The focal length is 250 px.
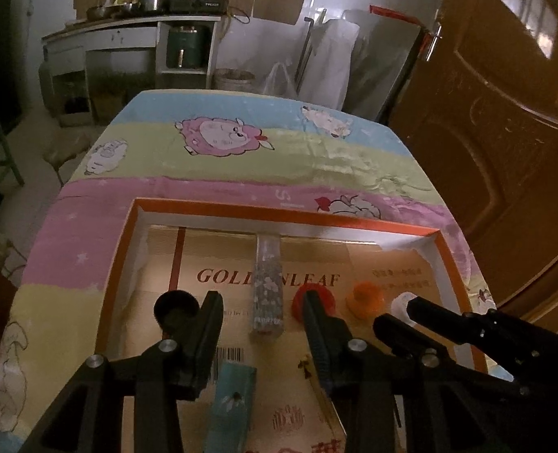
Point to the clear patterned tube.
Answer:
(267, 288)

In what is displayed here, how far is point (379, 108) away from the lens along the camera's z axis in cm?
106.1

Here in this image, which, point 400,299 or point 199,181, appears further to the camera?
point 199,181

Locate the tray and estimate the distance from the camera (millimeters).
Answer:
[132,258], 161 millimeters

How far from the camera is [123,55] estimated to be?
115.8cm

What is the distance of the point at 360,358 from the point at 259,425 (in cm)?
10.0

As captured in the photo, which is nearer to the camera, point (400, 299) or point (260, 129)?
point (400, 299)

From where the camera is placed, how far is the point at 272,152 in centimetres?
30.5

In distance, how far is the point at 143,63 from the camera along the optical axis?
1.241 m

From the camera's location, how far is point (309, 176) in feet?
0.942

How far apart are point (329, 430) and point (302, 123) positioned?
15.55 inches

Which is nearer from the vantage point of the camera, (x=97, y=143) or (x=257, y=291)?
(x=257, y=291)

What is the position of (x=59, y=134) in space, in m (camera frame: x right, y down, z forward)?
(-1.521, -0.667, 1.156)

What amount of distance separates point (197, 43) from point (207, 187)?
4.669ft

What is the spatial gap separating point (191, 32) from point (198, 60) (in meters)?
0.194

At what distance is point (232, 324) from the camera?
158 millimetres

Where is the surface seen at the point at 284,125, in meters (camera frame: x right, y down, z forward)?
(0.010, -0.156, 0.363)

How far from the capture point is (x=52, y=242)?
15.2cm

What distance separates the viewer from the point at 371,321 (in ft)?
0.592
